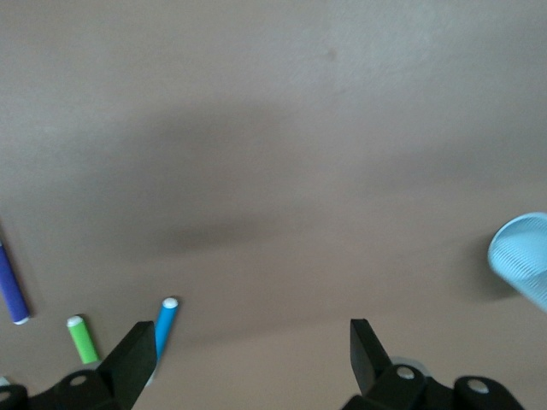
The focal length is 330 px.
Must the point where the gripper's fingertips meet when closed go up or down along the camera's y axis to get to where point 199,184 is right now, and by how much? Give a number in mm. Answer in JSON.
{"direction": "up", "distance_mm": 82}

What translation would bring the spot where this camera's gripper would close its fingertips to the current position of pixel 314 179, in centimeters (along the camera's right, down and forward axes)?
(5.0, -8.7, 17.7)

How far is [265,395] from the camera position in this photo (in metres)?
0.44

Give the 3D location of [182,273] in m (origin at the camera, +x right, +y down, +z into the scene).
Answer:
(-0.105, 0.076, 0.374)

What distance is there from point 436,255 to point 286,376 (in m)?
0.24

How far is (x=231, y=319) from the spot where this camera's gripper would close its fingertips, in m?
0.25

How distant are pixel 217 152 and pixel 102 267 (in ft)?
0.62

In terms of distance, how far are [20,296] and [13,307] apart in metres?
0.01

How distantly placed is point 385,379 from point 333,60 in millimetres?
277

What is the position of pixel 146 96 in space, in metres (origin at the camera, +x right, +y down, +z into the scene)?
(-0.122, -0.104, 0.311)

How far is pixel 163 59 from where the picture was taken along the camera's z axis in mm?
301

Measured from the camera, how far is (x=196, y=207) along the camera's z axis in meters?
0.35

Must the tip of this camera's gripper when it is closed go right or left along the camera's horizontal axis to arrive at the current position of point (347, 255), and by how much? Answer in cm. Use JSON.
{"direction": "right", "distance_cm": 9.1}

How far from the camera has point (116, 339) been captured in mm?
401

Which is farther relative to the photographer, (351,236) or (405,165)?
(351,236)

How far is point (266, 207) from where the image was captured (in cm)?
35.0

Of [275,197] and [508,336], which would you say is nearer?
[275,197]

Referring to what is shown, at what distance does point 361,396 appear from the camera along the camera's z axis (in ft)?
0.28

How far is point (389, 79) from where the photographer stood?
310 mm

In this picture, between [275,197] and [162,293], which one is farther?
[162,293]

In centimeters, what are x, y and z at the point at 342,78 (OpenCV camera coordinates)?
(6.3, -12.0, 30.9)

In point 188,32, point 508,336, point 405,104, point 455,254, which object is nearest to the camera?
point 188,32

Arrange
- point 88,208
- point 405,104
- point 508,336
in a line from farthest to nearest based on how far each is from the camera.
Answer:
point 508,336
point 88,208
point 405,104

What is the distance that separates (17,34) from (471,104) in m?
0.42

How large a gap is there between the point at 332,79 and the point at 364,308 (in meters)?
0.26

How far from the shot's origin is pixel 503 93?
316 millimetres

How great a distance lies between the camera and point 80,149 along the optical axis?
0.33 metres
